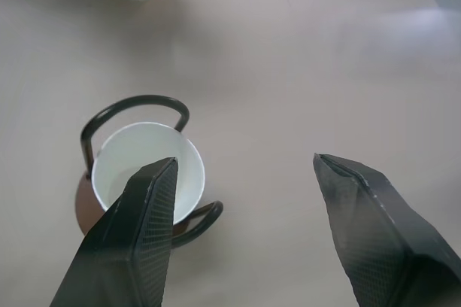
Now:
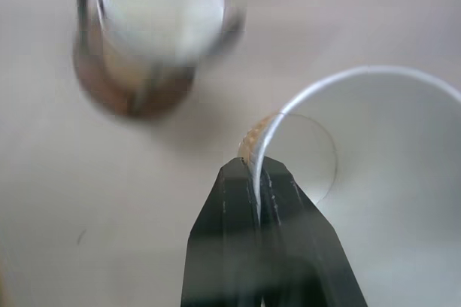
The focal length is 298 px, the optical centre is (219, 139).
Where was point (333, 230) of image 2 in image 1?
moved
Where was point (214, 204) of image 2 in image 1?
on the gripper
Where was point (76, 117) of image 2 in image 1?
hidden
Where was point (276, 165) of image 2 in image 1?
on the gripper
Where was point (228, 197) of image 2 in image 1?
on the gripper
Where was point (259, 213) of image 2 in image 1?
on the gripper
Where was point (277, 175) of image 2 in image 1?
on the gripper
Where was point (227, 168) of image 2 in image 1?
on the gripper
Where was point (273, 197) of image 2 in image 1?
on the gripper
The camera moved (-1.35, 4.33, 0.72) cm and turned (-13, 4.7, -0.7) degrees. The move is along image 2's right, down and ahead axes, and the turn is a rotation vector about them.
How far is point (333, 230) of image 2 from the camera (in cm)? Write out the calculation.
Same point in image 1: it moved, so can't triangulate
Depth by eye: about 6.4 cm
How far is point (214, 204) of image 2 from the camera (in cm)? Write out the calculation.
Same point in image 1: it moves with the camera, so can't triangulate
Depth by eye: about 6.7 cm
